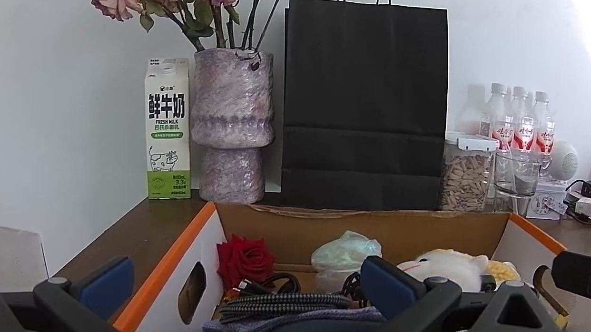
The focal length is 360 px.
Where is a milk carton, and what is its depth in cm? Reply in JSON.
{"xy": [167, 88], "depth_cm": 54.8}
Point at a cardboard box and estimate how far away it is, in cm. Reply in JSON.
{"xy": [151, 317], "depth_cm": 18.0}
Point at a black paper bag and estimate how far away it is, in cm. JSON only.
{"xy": [365, 71], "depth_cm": 49.6}
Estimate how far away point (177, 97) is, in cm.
55.2
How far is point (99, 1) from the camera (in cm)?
39.0
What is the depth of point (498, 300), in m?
0.072
